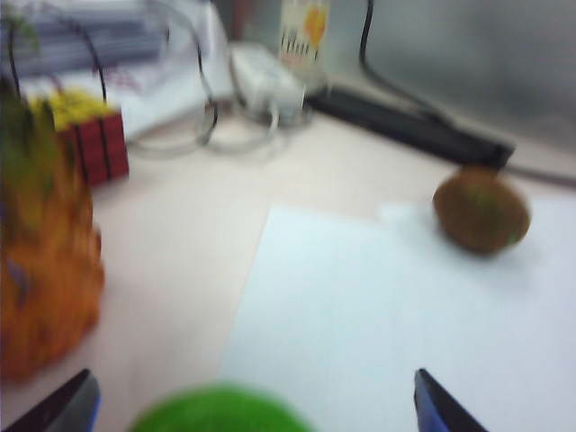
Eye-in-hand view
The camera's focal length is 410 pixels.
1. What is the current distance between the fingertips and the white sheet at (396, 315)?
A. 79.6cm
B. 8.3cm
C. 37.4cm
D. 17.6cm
D. 17.6cm
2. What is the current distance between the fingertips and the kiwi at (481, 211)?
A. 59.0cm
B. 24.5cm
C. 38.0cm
B. 24.5cm
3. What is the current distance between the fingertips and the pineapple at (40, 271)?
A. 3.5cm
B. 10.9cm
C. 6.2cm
B. 10.9cm
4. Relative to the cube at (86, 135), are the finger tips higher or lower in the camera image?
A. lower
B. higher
A. lower
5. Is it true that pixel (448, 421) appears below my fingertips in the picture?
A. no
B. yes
B. yes
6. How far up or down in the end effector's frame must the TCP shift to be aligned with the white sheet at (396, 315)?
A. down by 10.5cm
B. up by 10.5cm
A. down by 10.5cm
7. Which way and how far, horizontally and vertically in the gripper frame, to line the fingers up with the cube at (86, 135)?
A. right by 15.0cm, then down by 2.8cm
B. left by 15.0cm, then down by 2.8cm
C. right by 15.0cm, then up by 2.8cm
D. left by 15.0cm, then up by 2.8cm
B. left by 15.0cm, then down by 2.8cm
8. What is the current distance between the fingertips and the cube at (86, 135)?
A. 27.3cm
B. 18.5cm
A. 27.3cm
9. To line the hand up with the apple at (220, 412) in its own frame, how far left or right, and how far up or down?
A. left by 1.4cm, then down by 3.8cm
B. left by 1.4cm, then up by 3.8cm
A. left by 1.4cm, then down by 3.8cm
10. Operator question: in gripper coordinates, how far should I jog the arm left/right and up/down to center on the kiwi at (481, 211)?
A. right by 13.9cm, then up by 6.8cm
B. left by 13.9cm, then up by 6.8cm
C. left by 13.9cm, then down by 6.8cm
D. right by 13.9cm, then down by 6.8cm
D. right by 13.9cm, then down by 6.8cm
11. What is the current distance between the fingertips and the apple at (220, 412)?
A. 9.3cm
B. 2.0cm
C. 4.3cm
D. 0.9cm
C. 4.3cm
